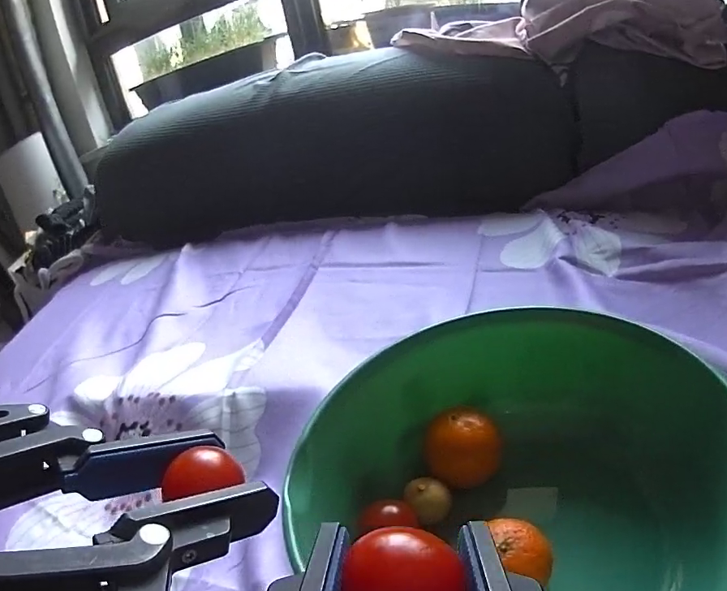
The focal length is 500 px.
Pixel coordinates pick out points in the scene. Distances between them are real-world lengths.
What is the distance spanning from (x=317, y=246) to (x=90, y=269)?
427 millimetres

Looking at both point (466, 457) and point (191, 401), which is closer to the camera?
point (466, 457)

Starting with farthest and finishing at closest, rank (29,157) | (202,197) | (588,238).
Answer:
(29,157), (202,197), (588,238)

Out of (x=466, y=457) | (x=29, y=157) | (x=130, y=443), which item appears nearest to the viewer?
(x=130, y=443)

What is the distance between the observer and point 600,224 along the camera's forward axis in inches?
18.86

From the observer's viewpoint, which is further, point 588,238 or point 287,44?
point 287,44

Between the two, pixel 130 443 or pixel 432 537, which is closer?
pixel 432 537

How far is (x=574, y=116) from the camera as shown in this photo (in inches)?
21.36

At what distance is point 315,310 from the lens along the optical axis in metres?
0.453

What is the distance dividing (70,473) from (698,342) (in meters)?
0.358

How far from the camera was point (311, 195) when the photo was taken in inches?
25.91

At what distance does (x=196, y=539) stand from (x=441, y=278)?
1.206 ft

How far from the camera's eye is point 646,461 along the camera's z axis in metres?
0.221

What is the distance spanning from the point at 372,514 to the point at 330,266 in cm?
32.4

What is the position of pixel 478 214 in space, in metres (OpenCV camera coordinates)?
(0.136, -0.101, 0.593)

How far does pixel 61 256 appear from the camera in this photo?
0.775m

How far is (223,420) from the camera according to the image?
322 millimetres

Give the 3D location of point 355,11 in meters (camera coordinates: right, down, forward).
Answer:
(-0.036, -0.789, 1.223)

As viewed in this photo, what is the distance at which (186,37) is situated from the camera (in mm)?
1326

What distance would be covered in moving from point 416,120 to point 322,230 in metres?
0.179

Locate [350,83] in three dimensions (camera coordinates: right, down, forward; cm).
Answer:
(-2.0, -28.4, 62.5)

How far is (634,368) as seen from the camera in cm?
23.0

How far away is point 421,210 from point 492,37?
0.277 meters
